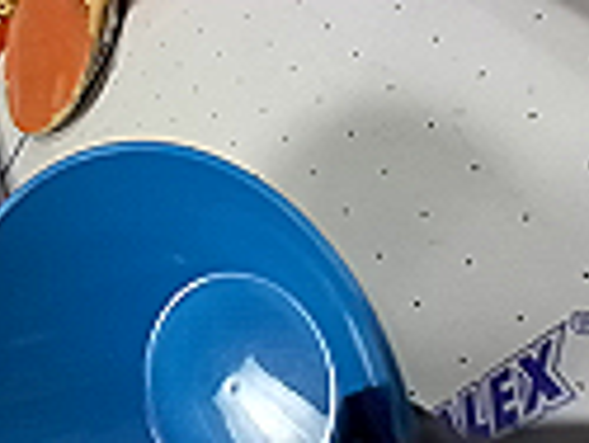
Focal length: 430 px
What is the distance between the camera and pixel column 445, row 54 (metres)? Approx. 0.167 metres
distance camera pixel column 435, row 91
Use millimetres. Approx. 168 millimetres
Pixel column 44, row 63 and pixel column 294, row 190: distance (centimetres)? Approx. 25.7 centimetres
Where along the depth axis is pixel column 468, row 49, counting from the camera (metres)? Approx. 0.161 metres
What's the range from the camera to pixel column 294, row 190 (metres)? Approx. 0.203 metres
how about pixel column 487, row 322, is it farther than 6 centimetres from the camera Yes
